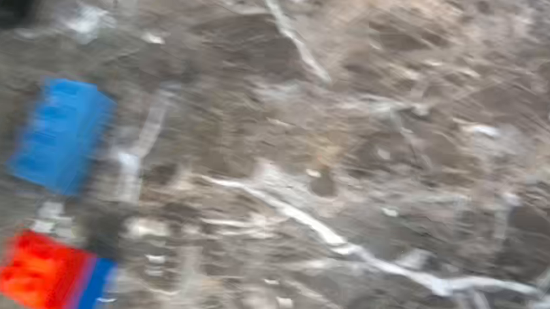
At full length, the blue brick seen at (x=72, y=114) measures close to 0.06 meters.
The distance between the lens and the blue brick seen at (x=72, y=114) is 0.27 meters.
